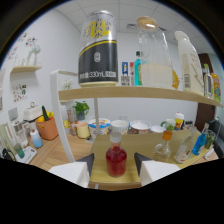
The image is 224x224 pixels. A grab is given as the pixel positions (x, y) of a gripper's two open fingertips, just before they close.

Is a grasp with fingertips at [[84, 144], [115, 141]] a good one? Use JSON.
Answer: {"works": false, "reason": "slips"}

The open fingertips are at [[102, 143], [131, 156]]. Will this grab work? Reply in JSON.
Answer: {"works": true}

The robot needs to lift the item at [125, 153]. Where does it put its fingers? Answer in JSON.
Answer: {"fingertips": [[101, 152], [128, 148]]}

